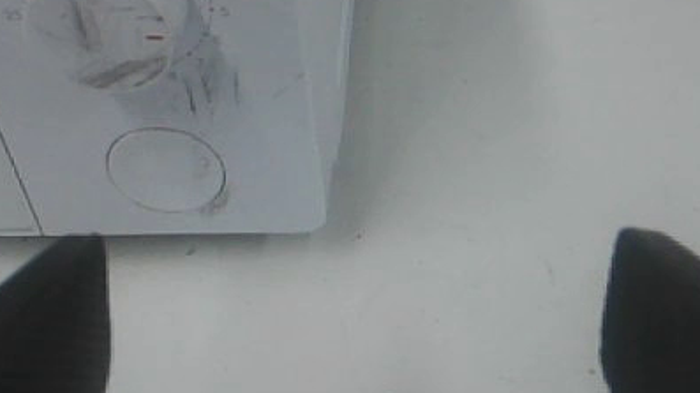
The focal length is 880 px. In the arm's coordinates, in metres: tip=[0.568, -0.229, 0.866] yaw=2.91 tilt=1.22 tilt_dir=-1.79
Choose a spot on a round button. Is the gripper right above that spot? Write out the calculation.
Round button: at (164, 170)
Going straight down, the gripper lands: below the picture
Error right in the picture ≈ -0.057 m
Error up in the picture ≈ 0.110 m
Picture right, in the arm's axes = (cos(yaw), sin(yaw)) = (cos(2.91), sin(2.91)) = (-0.973, 0.230)
Picture up, in the arm's axes = (-sin(yaw), cos(yaw)) = (-0.230, -0.973)
Move = error right × picture right + error up × picture up = -0.057 × (-0.973, 0.230) + 0.110 × (-0.230, -0.973) = (0.030, -0.120) m
Target = tip + move = (0.568, -0.229) + (0.030, -0.120) = (0.598, -0.349) m
Length of the move = √(0.030² + (-0.120)²) = 0.124 m
Lined up (within 0.02 m)? 0.124 ≥ 0.02, so no
